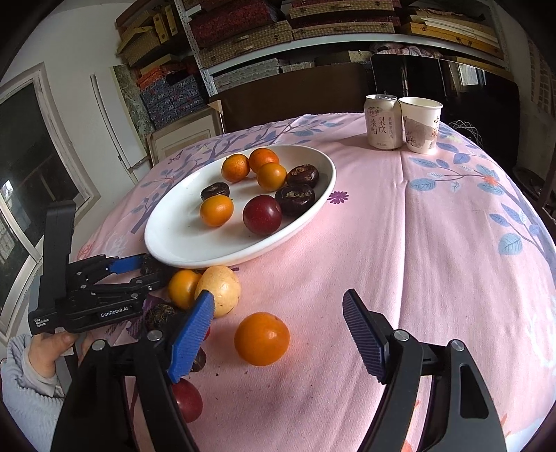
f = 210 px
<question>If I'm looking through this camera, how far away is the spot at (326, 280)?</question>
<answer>17.2 cm</answer>
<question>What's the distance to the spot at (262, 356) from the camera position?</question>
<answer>11.7 cm</answer>
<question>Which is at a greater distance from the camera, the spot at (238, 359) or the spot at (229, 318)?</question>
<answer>The spot at (229, 318)</answer>
